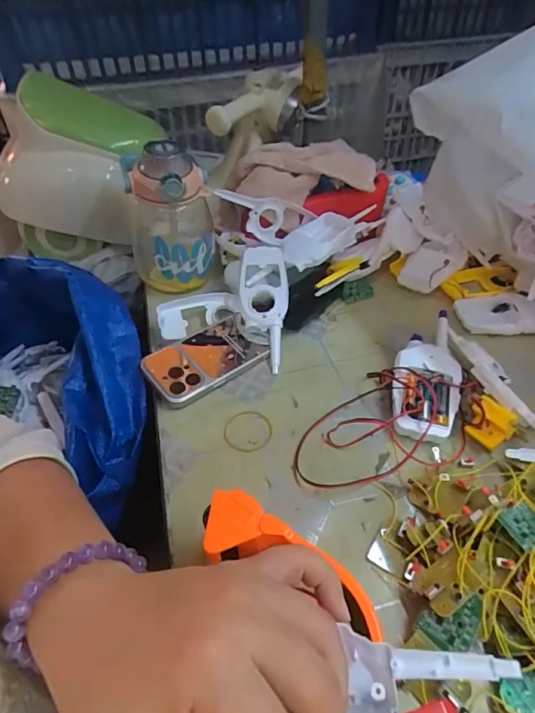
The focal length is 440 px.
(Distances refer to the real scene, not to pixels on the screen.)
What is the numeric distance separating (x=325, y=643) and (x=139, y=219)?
2.237 feet

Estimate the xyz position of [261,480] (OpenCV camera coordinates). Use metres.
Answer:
(-0.006, 0.111, 0.393)

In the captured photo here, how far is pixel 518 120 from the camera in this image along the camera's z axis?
1.145 ft

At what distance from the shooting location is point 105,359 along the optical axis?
478 millimetres

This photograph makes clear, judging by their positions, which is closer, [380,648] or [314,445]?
[380,648]

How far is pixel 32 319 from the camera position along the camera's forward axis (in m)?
0.621

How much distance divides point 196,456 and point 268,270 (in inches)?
9.71

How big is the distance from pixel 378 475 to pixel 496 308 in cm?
28.6

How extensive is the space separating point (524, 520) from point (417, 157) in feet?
3.836

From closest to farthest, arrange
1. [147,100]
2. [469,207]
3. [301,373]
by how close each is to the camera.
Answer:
[301,373] → [469,207] → [147,100]

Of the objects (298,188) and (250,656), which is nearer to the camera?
(250,656)

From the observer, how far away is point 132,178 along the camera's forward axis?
0.523m

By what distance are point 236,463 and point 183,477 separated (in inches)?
1.96

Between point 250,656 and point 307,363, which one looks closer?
point 250,656

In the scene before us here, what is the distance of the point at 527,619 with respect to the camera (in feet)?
0.920

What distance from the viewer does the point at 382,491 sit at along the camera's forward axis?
1.251 feet

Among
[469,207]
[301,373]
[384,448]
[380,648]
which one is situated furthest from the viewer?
[469,207]

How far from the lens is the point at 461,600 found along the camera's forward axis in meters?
0.290

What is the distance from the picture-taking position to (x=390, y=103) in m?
1.166

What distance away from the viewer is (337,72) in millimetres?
942

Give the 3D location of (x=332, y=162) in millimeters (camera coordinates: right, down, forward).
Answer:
(88, -263, 592)

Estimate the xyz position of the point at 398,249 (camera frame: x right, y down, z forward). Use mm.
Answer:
(179, -145, 595)

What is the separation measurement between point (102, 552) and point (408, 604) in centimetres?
22.3
